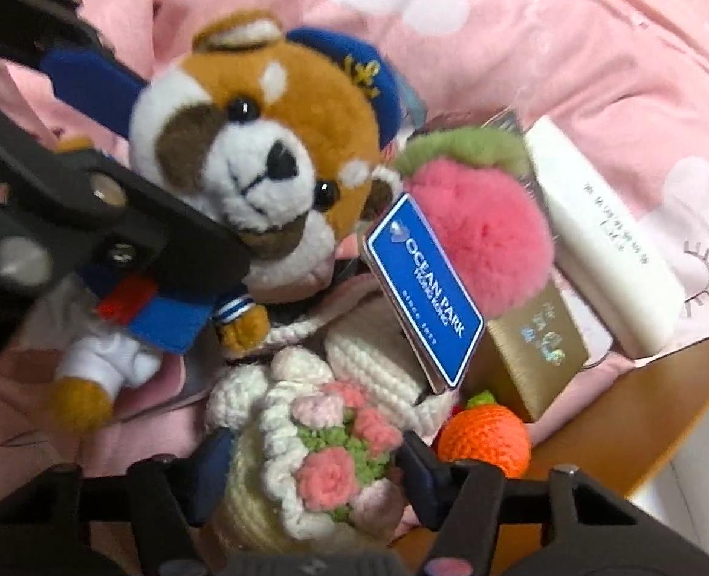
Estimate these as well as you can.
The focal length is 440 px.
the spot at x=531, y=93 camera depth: 244 mm
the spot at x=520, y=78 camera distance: 235 mm
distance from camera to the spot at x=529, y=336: 202 mm
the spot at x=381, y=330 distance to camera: 160 mm
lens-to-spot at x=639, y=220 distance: 272 mm
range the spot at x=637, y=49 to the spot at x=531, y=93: 125 mm
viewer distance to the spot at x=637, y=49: 257 mm
